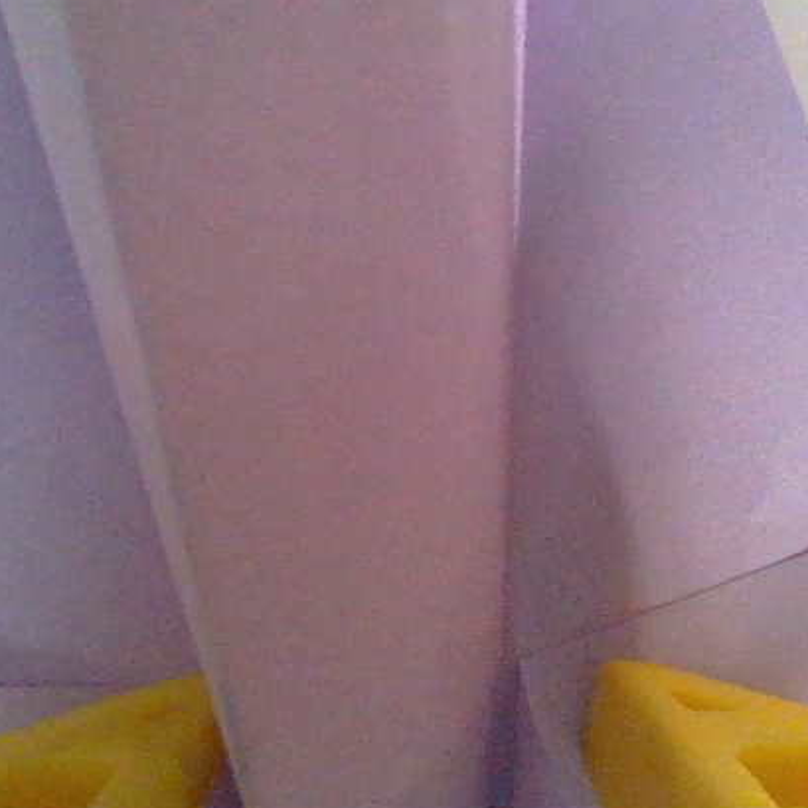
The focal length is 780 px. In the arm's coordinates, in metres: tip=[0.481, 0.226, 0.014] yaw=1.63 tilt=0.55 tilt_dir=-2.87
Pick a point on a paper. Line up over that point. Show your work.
Paper: pixel (216, 332)
Going straight down, the gripper lands at: (419, 707)
Error right in the image: about -0.012 m
Error up in the image: about 0.040 m
Image right, in the arm's axes = (cos(yaw), sin(yaw)) = (cos(1.63), sin(1.63)) = (-0.059, 0.998)
Image up, in the arm's axes = (-sin(yaw), cos(yaw)) = (-0.998, -0.059)
Move = error right * image right + error up * image up = -0.012 * (-0.059, 0.998) + 0.040 * (-0.998, -0.059) = (-0.039, -0.014) m
Target = tip + move = (0.481, 0.226) + (-0.039, -0.014) = (0.442, 0.212) m
Distance to move = sqrt((-0.039)^2 + (-0.014)^2) = 0.041 m
Already lined up (within 0.02 m)? 0.041 >= 0.02, so no
